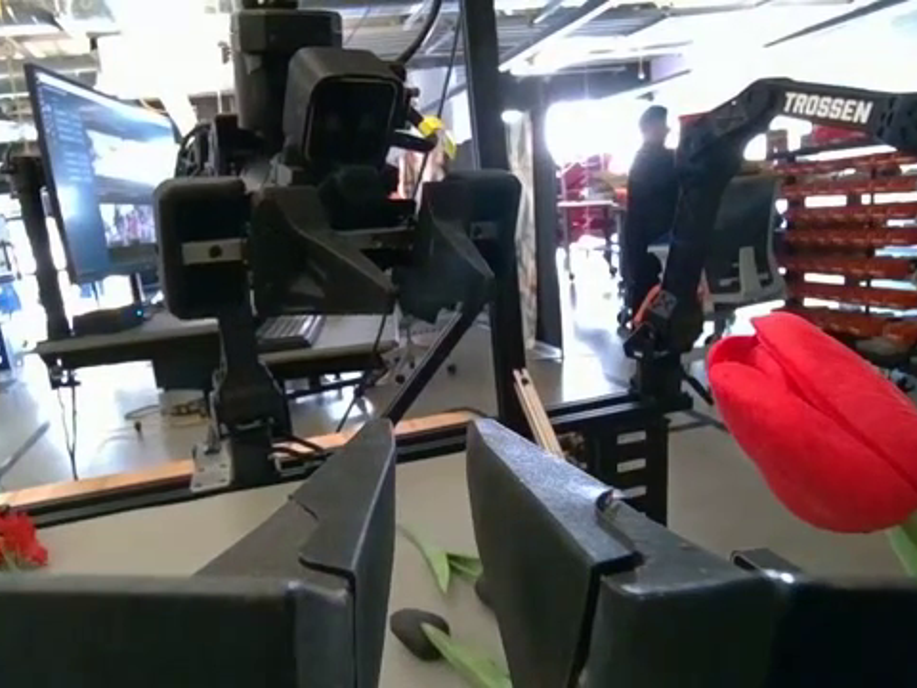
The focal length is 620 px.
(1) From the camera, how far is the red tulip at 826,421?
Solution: 12 centimetres.
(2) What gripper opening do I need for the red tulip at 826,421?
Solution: 3 centimetres
